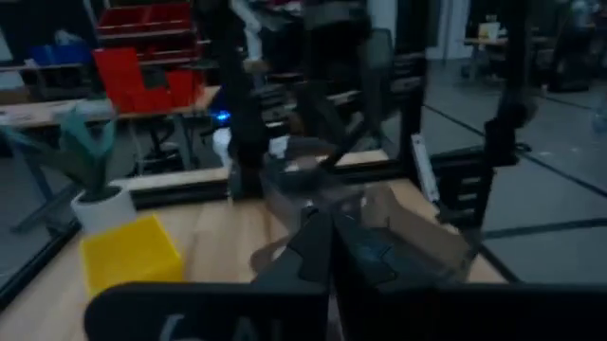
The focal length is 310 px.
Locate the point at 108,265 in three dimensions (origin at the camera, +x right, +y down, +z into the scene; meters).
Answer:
(-0.306, 0.143, 0.472)

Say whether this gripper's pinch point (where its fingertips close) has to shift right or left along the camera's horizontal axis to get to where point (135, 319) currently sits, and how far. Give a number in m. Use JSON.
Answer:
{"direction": "left", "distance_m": 0.029}

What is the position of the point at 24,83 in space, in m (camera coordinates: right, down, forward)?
(-3.496, -1.115, 3.774)

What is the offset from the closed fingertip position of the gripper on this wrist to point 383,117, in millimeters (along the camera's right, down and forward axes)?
(65, -73, 187)

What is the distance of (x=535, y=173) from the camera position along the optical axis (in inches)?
100.67

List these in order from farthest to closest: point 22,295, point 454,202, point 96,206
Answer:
point 454,202, point 96,206, point 22,295

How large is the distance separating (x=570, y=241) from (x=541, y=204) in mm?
413

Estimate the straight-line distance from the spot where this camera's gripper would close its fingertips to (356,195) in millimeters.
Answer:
438

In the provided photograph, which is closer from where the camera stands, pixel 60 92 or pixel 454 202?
pixel 454 202

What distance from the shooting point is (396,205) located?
0.526 metres

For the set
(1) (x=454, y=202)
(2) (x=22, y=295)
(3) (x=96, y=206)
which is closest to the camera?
(2) (x=22, y=295)

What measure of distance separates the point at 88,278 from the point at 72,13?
181.56 inches

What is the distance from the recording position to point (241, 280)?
469 millimetres

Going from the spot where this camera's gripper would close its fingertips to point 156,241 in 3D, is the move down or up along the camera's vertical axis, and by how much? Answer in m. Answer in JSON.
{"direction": "down", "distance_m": 0.092}

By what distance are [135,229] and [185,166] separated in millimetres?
2284

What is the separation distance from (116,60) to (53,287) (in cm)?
182.1

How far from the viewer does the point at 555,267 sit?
1.626 metres

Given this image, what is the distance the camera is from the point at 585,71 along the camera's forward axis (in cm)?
435.3

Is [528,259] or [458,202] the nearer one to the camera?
[458,202]

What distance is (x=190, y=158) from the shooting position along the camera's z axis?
261.8cm

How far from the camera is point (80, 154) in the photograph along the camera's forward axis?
0.542 m

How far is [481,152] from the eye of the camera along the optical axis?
2.537 ft

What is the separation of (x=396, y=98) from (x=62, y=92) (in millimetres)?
4478

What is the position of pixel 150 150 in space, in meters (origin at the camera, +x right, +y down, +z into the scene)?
(-1.605, -0.242, 3.155)

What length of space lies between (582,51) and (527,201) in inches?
143.60

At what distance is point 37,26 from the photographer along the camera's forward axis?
366.6 cm

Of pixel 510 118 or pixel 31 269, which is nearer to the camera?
pixel 31 269
